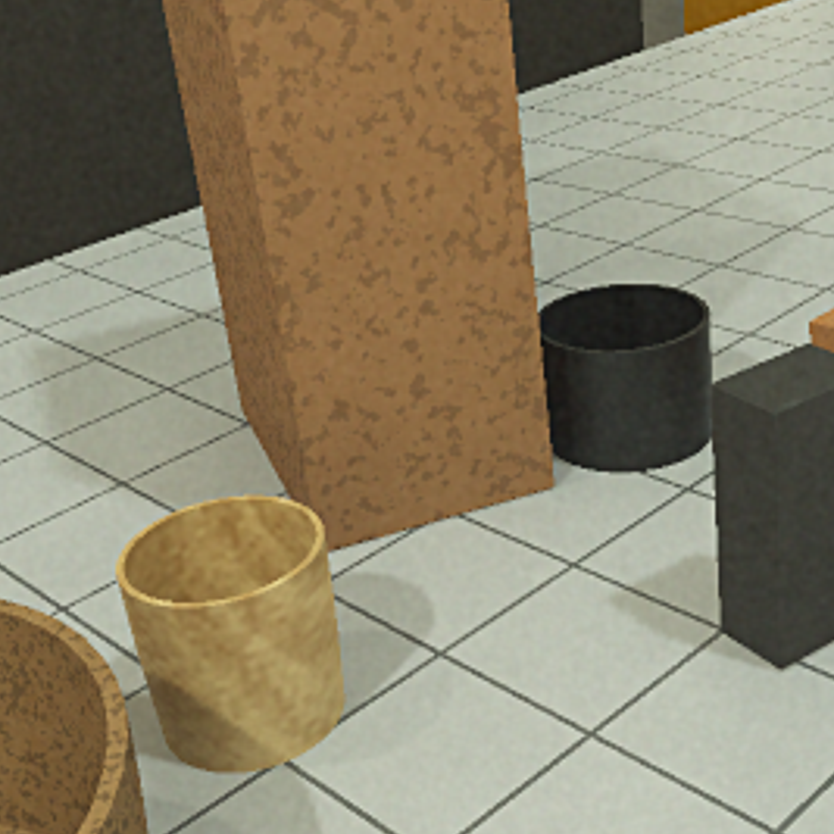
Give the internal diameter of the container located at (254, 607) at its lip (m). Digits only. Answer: 0.04
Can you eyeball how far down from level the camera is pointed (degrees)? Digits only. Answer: 26
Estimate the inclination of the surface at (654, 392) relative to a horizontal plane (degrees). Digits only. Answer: 89
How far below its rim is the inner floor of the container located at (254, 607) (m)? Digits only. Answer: 0.03
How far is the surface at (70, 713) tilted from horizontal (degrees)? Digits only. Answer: 86
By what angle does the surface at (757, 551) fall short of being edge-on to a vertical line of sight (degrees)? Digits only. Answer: 0
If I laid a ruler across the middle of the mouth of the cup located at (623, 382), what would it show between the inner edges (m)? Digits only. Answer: 0.04
